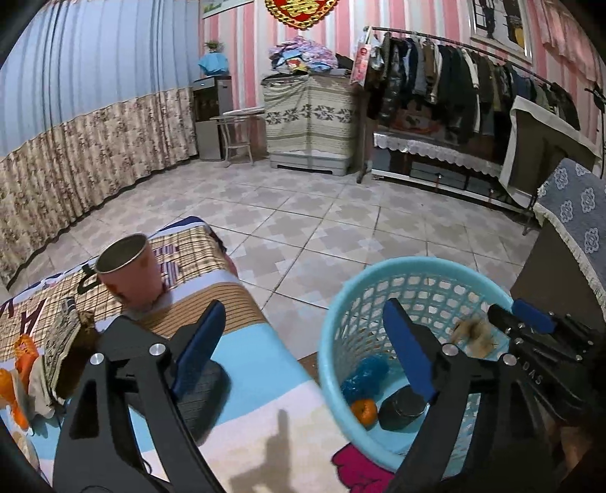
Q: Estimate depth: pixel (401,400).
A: approximately 25.4 centimeters
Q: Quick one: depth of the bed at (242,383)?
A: approximately 16.5 centimeters
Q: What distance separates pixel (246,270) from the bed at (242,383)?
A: approximately 84.2 centimeters
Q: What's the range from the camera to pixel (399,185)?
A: approximately 179.0 centimeters
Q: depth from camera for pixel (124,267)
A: approximately 18.2 centimeters
